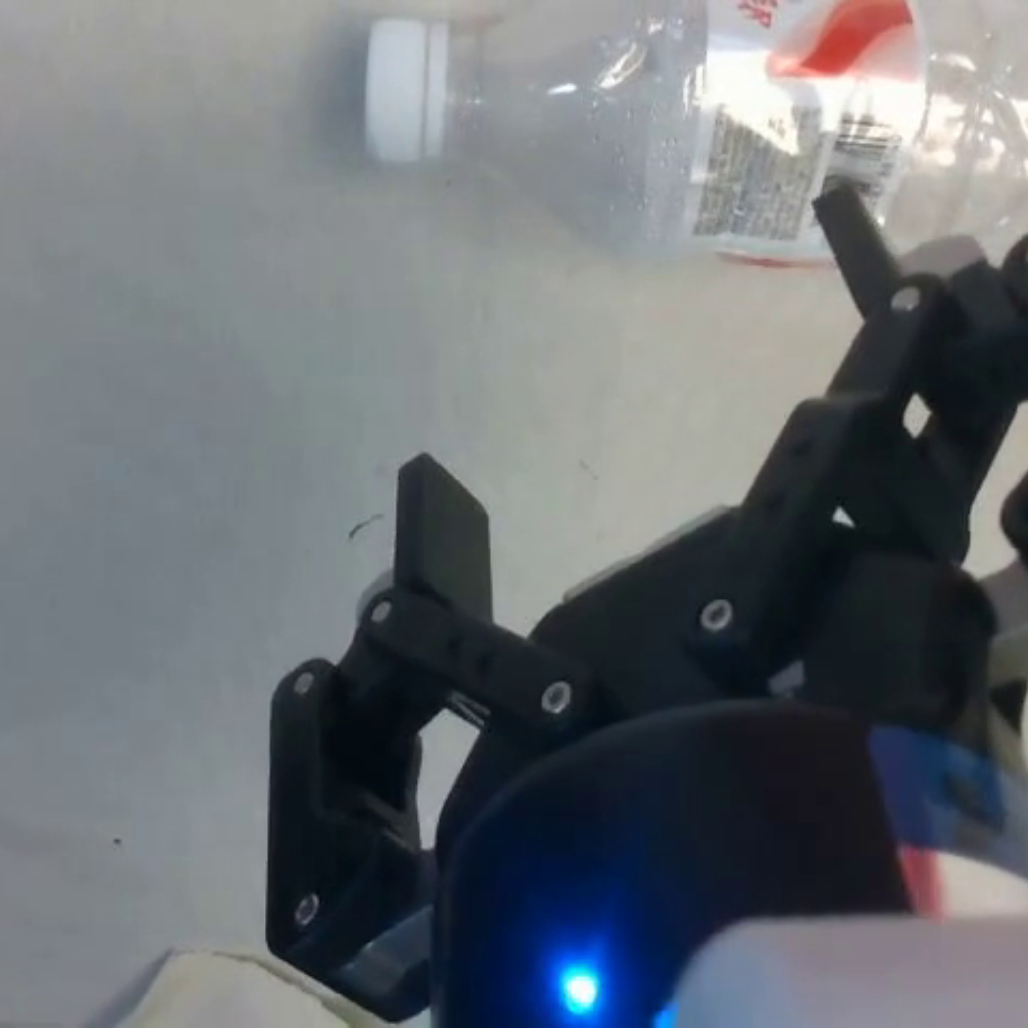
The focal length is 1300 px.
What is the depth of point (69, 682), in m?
0.494
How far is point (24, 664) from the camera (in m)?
0.487
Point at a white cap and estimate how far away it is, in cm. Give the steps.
Position in the image: (410, 52)
Opposite edges: (367, 91), (446, 91)
Span in pixels = 446 − 367 = 79 px
Actual span ≈ 1.8 cm
Distance = focal length × actual span ÷ span in pixels = 1300 × 1.8 ÷ 79 = 29.6 cm
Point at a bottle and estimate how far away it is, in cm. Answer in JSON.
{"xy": [679, 127], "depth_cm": 28.6}
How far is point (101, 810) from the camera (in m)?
0.546
